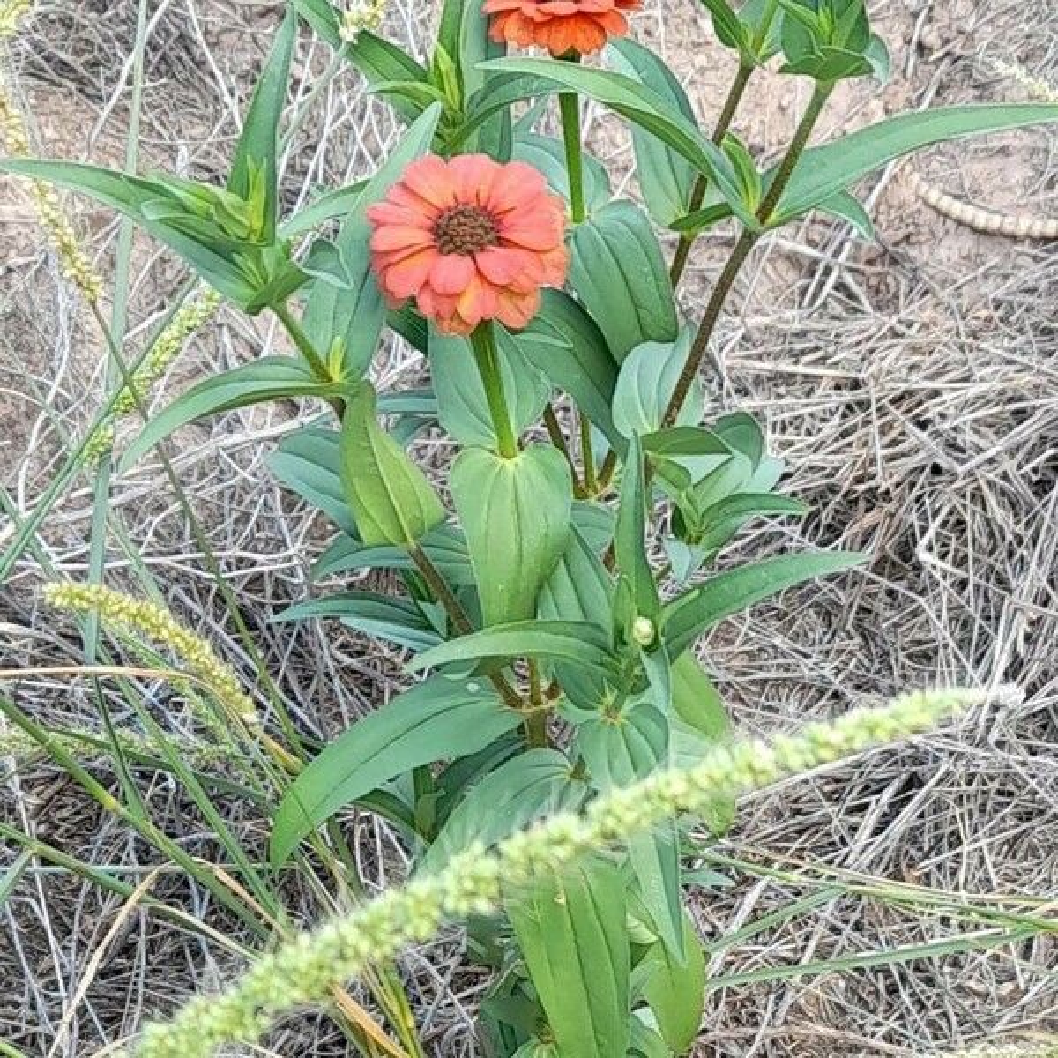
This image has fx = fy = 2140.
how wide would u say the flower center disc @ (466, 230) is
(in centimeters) 1.5 cm
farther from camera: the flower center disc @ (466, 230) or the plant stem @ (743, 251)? The plant stem
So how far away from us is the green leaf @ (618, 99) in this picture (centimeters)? 53.3 cm
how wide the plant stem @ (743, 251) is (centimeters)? 0.4 cm
